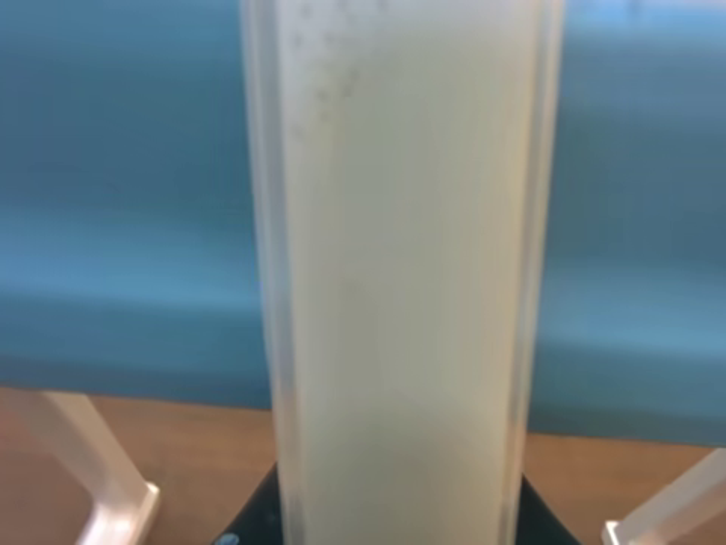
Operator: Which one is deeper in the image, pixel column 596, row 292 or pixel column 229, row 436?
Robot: pixel column 229, row 436
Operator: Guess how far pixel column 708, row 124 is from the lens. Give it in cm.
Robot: 6.6 cm
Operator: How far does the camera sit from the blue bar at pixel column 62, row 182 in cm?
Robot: 7.6 cm
